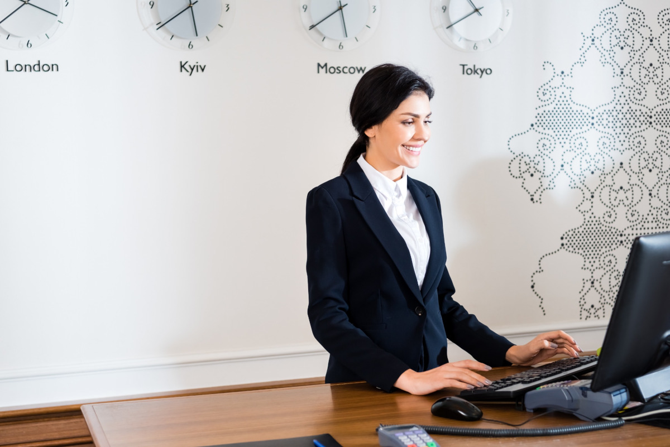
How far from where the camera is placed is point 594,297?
11.6ft

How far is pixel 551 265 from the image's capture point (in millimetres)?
3477

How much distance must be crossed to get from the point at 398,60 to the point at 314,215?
5.44ft

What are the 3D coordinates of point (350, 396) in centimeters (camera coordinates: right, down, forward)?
(4, 42, 153)

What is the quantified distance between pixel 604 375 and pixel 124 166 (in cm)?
230

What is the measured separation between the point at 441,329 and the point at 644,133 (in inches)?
90.7

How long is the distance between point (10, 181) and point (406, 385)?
2098 millimetres

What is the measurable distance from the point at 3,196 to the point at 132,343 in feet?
2.82

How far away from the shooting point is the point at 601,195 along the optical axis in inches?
138

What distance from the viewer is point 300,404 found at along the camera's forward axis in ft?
4.78

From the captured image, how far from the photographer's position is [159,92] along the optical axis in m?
2.89

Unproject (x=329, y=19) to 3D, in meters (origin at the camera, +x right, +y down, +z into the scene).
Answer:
(-0.03, -0.99, 3.06)

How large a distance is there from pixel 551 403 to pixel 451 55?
235 cm

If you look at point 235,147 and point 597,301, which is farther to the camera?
point 597,301

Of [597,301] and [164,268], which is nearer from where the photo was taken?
[164,268]

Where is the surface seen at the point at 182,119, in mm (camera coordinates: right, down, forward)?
(-706, -485, 2928)

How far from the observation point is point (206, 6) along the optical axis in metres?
2.90

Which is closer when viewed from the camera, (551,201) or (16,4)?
(16,4)

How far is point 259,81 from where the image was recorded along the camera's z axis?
301 cm

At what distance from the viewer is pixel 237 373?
9.95 feet

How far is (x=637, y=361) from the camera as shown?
1.21 meters
